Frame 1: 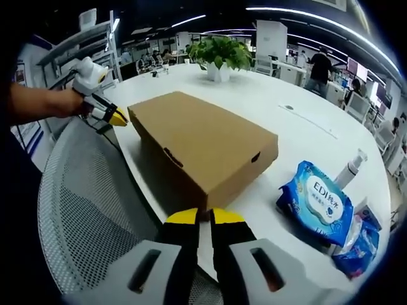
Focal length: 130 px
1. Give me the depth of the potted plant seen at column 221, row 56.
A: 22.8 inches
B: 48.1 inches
A
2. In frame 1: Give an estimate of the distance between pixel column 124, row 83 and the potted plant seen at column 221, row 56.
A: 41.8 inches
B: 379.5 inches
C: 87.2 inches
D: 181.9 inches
A
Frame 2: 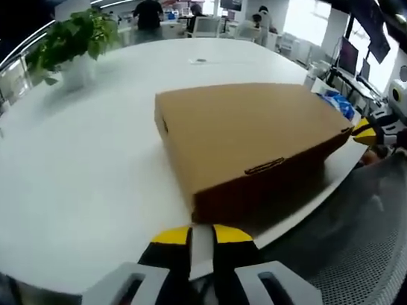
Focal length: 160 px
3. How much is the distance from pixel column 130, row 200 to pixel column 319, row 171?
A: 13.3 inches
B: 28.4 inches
A
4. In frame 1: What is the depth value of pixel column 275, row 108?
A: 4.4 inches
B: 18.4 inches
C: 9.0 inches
B
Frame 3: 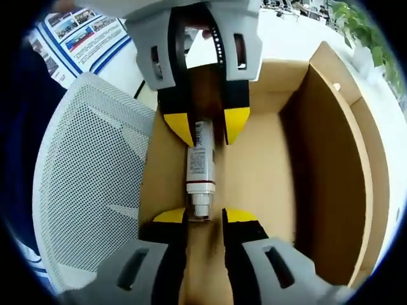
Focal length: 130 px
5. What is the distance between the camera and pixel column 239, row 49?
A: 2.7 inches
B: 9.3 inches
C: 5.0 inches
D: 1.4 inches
A
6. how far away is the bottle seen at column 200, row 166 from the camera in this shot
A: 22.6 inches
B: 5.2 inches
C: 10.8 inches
B
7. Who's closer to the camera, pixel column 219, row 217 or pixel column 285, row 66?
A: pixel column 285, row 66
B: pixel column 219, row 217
A
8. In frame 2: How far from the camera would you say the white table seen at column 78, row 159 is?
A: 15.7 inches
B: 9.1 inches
B
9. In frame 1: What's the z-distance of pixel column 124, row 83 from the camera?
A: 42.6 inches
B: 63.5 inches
A
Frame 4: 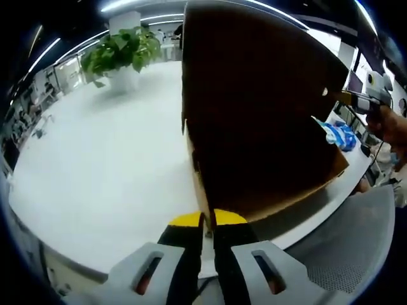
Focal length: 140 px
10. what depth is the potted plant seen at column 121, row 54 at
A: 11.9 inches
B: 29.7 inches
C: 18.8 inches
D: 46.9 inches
A
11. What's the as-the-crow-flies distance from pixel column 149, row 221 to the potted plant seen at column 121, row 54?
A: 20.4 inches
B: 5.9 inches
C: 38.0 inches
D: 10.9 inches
A
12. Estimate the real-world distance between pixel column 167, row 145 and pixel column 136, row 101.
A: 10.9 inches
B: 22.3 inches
A
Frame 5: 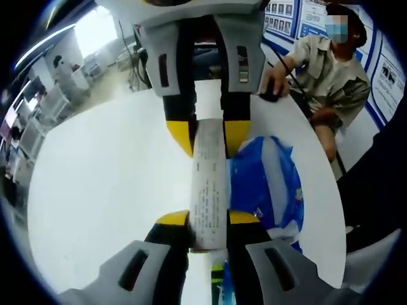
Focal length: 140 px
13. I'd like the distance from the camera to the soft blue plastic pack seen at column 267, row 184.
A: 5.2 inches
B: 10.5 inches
A
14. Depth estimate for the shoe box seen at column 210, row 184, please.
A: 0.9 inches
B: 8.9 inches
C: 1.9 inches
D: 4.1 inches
D
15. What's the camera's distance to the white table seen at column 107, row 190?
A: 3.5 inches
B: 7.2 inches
B
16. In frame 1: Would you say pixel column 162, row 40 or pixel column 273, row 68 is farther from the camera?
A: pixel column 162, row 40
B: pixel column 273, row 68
A
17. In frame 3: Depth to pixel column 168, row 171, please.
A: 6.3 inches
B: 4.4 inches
B
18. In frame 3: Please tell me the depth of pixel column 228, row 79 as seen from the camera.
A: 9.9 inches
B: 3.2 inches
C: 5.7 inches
B
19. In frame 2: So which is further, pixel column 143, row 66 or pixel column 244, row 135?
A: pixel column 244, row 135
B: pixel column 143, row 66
B
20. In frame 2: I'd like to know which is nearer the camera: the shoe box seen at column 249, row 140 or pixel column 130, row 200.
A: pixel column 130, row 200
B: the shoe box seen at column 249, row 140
B
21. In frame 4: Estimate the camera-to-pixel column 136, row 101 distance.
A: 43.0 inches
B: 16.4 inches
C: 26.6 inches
B
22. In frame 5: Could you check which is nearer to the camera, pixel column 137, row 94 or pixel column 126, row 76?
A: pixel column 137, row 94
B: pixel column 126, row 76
A
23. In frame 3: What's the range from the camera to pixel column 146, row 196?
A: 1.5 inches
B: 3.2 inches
B
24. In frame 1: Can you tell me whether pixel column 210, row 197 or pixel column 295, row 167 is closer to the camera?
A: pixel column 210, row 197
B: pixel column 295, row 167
A
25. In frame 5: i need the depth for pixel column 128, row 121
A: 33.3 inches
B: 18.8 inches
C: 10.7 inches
C
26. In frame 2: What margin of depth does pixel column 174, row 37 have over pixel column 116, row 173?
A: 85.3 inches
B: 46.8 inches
A
